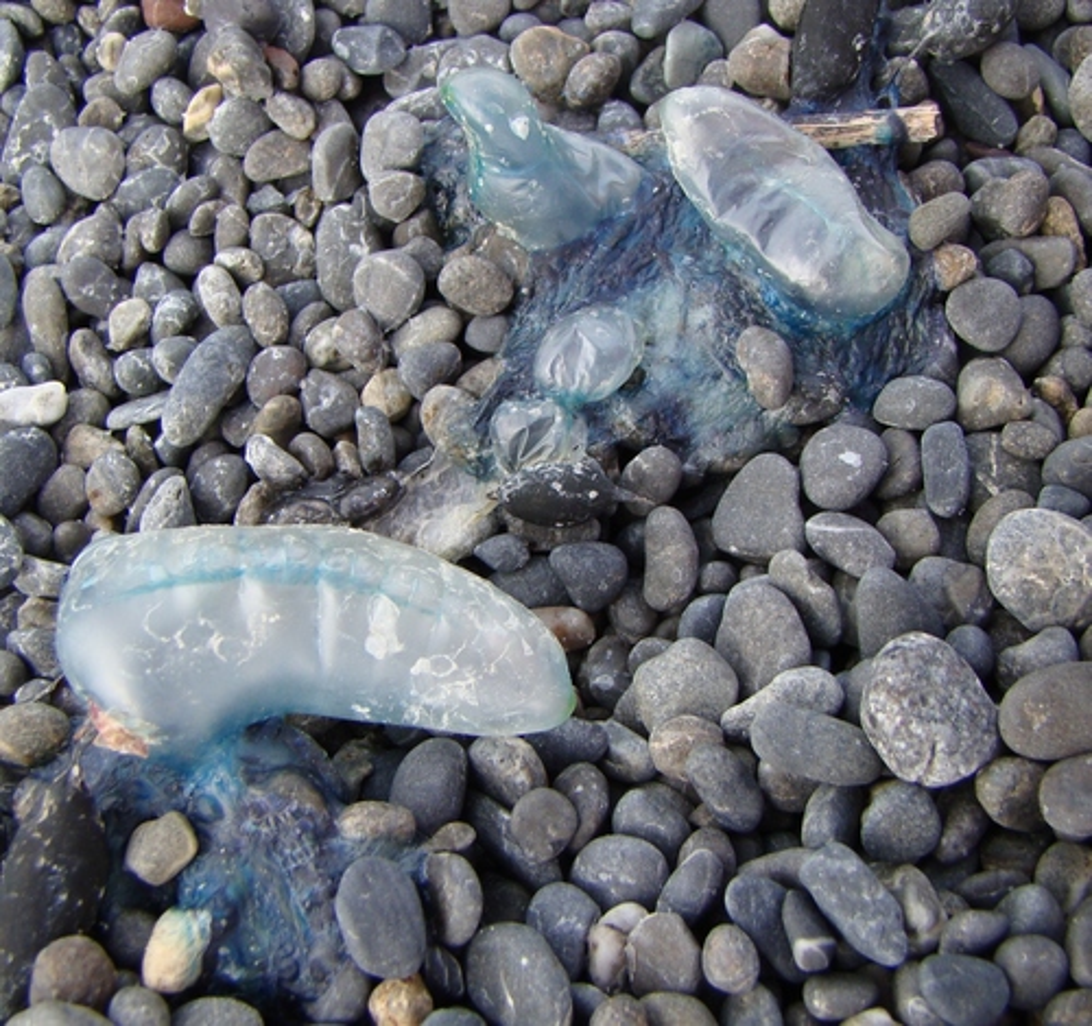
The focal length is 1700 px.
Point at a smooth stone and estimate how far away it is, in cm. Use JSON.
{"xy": [927, 712], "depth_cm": 37.0}
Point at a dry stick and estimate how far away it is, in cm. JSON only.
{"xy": [872, 127], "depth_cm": 47.4}
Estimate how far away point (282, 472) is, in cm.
45.3
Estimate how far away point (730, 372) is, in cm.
45.8
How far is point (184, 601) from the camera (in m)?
0.384
